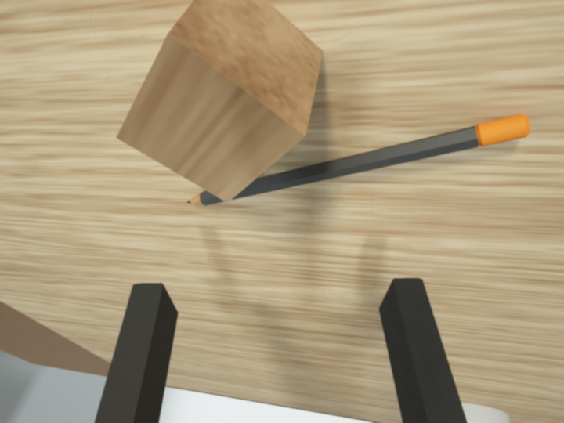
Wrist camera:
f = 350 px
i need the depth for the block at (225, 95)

About 8.0 centimeters

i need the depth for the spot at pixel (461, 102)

About 11.4 centimeters

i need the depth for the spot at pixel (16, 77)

About 13.9 centimeters

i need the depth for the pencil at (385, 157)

About 12.9 centimeters

